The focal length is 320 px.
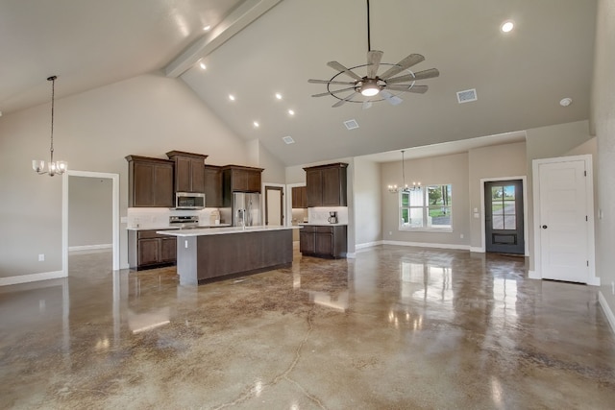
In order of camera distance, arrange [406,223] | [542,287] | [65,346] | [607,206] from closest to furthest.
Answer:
1. [65,346]
2. [607,206]
3. [542,287]
4. [406,223]

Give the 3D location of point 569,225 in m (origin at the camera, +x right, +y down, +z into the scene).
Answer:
(4.42, 0.34, 5.34)

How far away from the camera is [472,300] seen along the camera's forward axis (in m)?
4.36

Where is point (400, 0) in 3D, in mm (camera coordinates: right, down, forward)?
(1287, -2841, 4391)

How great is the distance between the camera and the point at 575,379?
2.36 metres

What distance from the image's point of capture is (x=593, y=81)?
175 inches

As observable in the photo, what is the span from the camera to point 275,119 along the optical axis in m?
8.09

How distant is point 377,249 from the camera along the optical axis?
9.96 meters

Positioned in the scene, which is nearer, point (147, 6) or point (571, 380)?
point (571, 380)

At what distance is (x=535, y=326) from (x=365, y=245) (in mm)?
7001

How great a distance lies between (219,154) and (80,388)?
7301 mm

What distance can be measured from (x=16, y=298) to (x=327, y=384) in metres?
5.16

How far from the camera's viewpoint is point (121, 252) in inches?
279

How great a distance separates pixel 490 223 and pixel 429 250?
5.95ft

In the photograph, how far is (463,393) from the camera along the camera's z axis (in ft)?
7.16

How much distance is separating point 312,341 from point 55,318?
321 centimetres

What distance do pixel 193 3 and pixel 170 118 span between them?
4013mm

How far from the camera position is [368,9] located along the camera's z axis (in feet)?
14.5

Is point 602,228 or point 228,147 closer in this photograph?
point 602,228

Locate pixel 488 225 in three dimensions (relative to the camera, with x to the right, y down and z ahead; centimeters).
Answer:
(508, 57, 888)

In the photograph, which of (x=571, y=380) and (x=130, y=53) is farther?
(x=130, y=53)

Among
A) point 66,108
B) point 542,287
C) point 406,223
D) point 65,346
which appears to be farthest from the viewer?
point 406,223

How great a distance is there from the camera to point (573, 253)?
534cm
